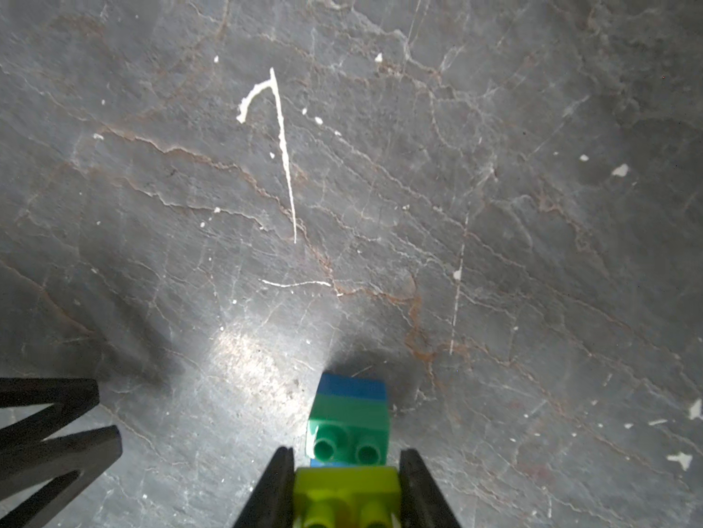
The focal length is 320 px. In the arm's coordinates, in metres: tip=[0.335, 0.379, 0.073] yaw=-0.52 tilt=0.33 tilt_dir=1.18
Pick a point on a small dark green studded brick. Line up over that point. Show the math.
Small dark green studded brick: at (348, 429)
Going straight down, the gripper lands at: (355, 462)
Gap right in the picture ≈ -0.003 m
Gap up in the picture ≈ -0.003 m
Picture right, in the arm's axes = (cos(yaw), sin(yaw)) = (cos(-0.52), sin(-0.52)) = (0.868, -0.497)
Picture up, in the arm's axes = (-sin(yaw), cos(yaw)) = (0.497, 0.868)
Move = gap right · picture right + gap up · picture up = -0.003 · (0.868, -0.497) + (-0.003) · (0.497, 0.868) = (-0.004, -0.001) m
Goal = tip + move = (0.335, 0.379) + (-0.004, -0.001) = (0.331, 0.378) m
Length of the move = √((-0.004)² + (-0.001)²) = 0.004 m
Already lined up (within 0.02 m)? 0.004 < 0.02, so yes
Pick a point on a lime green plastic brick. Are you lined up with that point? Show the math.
Lime green plastic brick: at (347, 508)
Going straight down, the gripper lands at: (355, 462)
Gap right in the picture ≈ -0.001 m
Gap up in the picture ≈ 0.000 m
Picture right, in the arm's axes = (cos(yaw), sin(yaw)) = (cos(-0.52), sin(-0.52)) = (0.868, -0.497)
Picture up, in the arm's axes = (-sin(yaw), cos(yaw)) = (0.497, 0.868)
Move = gap right · picture right + gap up · picture up = -0.001 · (0.868, -0.497) + 0.000 · (0.497, 0.868) = (-0.001, 0.000) m
Goal = tip + move = (0.335, 0.379) + (-0.001, 0.000) = (0.334, 0.379) m
Length of the move = √((-0.001)² + 0.000²) = 0.001 m
Lined up (within 0.02 m)? 0.001 < 0.02, so yes
